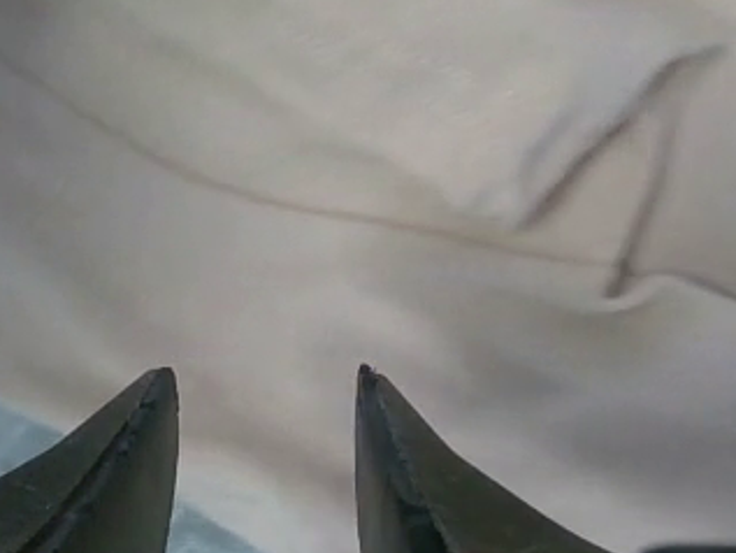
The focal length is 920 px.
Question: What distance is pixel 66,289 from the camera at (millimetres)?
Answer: 225 millimeters

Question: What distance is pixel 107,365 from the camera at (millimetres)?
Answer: 227 millimeters

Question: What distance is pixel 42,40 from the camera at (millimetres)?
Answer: 209 millimeters

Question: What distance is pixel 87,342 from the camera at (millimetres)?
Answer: 227 millimeters

